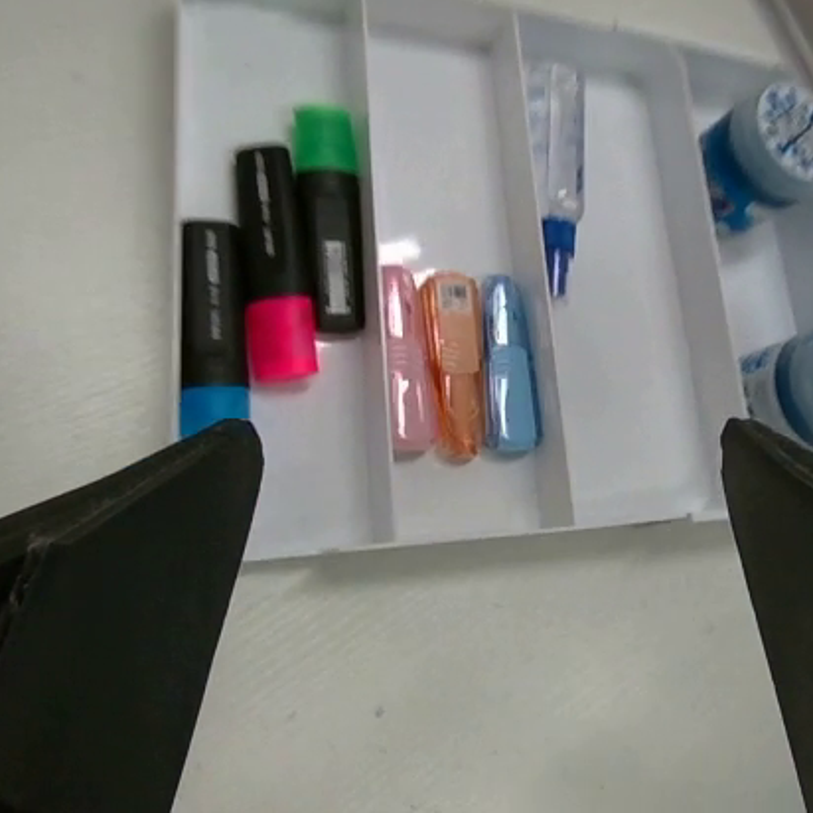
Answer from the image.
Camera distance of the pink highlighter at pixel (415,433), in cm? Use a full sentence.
From where the picture was taken, the pink highlighter at pixel (415,433) is about 33.2 centimetres away.

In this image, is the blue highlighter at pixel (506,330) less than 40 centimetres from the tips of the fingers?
yes

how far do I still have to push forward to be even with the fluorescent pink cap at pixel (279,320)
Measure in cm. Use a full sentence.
Counting only the direction the gripper points, the fluorescent pink cap at pixel (279,320) is ahead of the jaw tips by 12.6 centimetres.

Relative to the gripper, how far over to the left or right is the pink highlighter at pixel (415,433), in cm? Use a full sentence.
The side offset from the fingertips to the pink highlighter at pixel (415,433) works out to 3.8 centimetres to the left.

